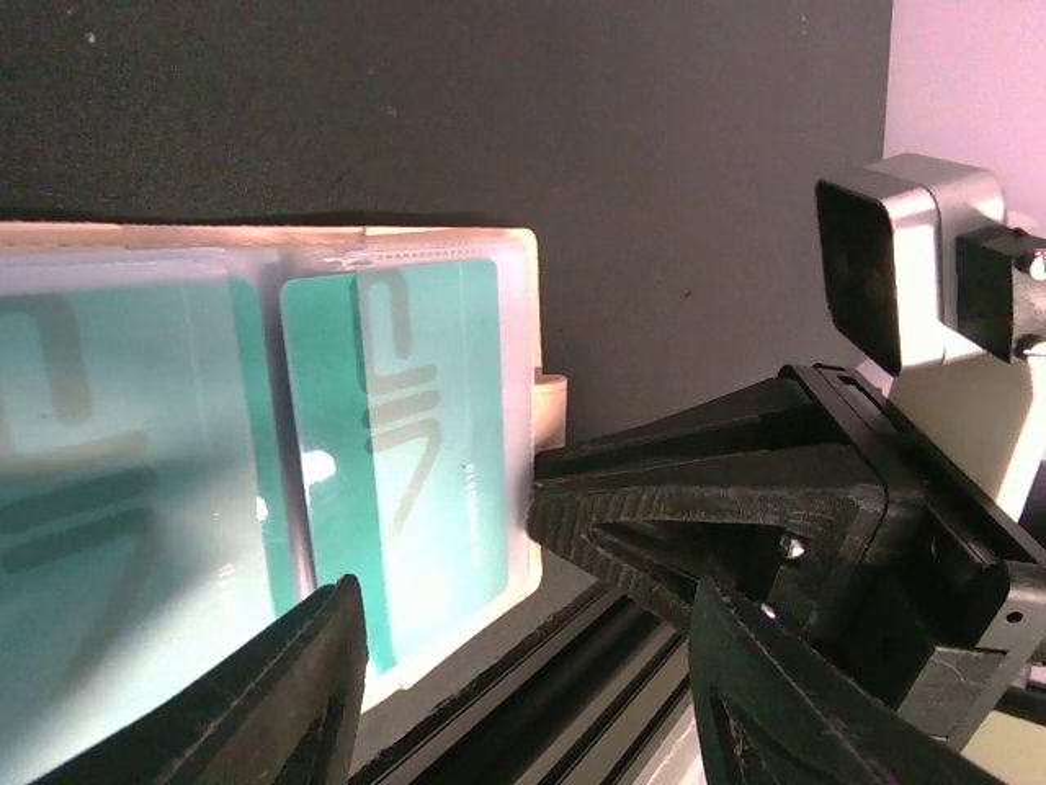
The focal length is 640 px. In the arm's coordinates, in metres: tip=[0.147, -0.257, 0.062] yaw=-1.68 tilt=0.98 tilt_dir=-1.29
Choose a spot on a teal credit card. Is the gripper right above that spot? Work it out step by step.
Teal credit card: at (394, 350)
Where the gripper would land: (344, 555)
Error right in the image ≈ 0.013 m
Error up in the image ≈ 0.038 m
Image right, in the arm's axes = (cos(yaw), sin(yaw)) = (cos(-1.68), sin(-1.68)) = (-0.109, -0.994)
Image up, in the arm's axes = (-sin(yaw), cos(yaw)) = (0.994, -0.109)
Move = error right · image right + error up · image up = 0.013 · (-0.109, -0.994) + 0.038 · (0.994, -0.109) = (0.036, -0.017) m
Target = tip + move = (0.147, -0.257) + (0.036, -0.017) = (0.183, -0.274) m
Length of the move = √(0.036² + (-0.017)²) = 0.040 m
Lined up (within 0.02 m)? 0.040 ≥ 0.02, so no
